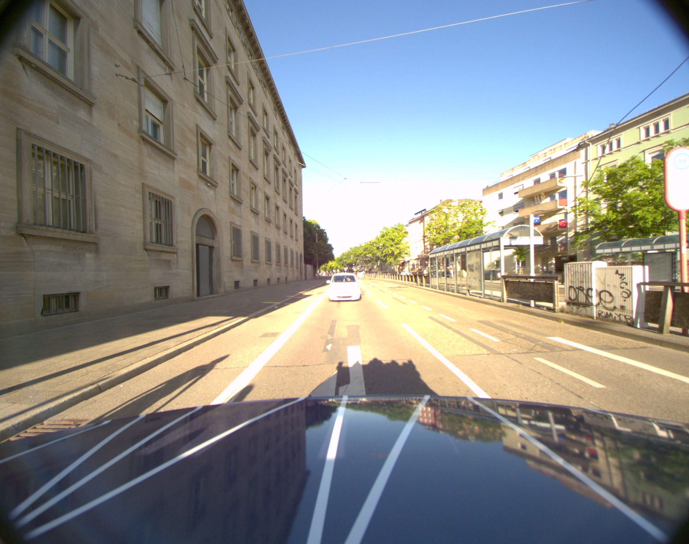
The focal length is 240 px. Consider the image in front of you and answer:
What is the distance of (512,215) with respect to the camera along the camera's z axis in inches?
1477

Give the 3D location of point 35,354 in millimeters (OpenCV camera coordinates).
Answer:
(-6124, 1571, 4767)

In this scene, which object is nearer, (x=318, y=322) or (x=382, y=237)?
(x=318, y=322)

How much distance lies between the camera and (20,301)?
551cm

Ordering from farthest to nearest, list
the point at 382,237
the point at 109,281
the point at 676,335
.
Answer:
the point at 382,237 → the point at 109,281 → the point at 676,335

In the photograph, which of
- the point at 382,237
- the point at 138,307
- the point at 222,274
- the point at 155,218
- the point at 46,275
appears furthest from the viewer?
the point at 382,237

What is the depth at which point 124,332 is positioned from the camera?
6549 mm

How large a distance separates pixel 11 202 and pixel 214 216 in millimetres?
8471

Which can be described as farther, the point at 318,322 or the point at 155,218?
the point at 155,218

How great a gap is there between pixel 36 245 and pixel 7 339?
85.0 inches

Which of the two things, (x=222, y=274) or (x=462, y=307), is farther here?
(x=222, y=274)

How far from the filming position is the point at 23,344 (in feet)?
17.4

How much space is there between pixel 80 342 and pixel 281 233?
75.0 feet

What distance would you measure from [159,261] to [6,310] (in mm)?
4541

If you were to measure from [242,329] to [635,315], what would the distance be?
984 cm

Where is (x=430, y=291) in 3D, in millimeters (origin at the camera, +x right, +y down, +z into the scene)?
(5742, 1149, 16373)

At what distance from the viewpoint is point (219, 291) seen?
14.1m

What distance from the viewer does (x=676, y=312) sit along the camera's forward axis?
458 centimetres

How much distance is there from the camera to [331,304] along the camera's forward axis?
41.0 ft

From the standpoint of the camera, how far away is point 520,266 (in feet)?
120

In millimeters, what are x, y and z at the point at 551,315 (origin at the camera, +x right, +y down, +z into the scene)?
(6358, 1261, 7491)

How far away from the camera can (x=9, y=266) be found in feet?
17.6

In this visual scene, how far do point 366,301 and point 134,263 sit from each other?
989 cm
